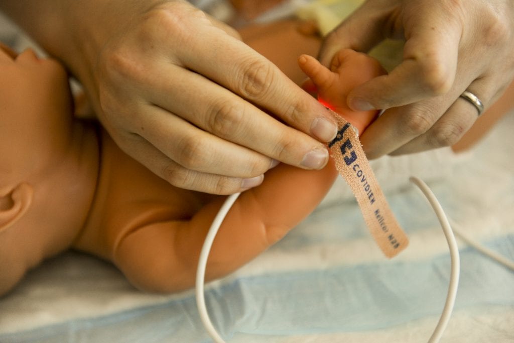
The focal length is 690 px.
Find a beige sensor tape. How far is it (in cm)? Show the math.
Pixel: (366, 188)
Edge pixels: (330, 110), (396, 254)
Span in pixels = √((396 - 330)² + (254 - 110)²) = 158 px
True span ≈ 7.3 cm
Distance from the camera = focal length × true span / span in pixels = 690 × 7.3 / 158 = 31.9 cm
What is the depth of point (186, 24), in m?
0.29
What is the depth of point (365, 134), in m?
0.32
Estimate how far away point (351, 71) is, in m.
0.32
